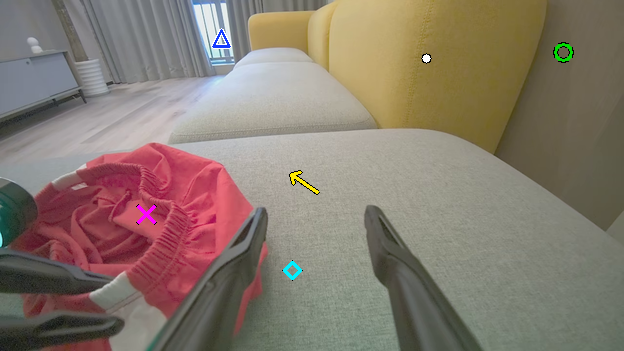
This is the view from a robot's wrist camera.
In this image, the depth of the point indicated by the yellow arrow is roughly 304 mm.
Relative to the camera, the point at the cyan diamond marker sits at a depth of 195 mm.
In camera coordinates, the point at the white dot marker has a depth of 507 mm.
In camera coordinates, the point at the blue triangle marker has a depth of 3204 mm.
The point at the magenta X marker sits 183 mm from the camera.
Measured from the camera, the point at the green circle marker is 474 mm away.
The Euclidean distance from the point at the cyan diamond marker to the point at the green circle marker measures 714 mm.
